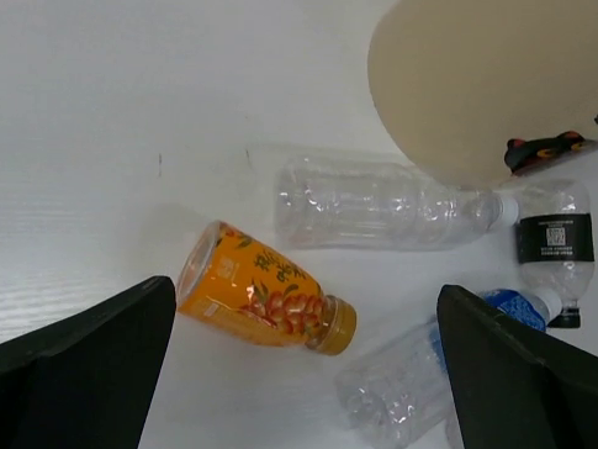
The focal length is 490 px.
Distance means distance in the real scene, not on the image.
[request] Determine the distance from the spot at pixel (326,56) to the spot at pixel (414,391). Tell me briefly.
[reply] Straight line: 28.8 cm.
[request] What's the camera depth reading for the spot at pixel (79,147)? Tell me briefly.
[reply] 32.2 cm from the camera.
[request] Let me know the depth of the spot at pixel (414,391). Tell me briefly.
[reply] I'd say 38.2 cm.
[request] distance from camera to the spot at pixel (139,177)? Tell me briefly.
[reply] 33.3 cm.
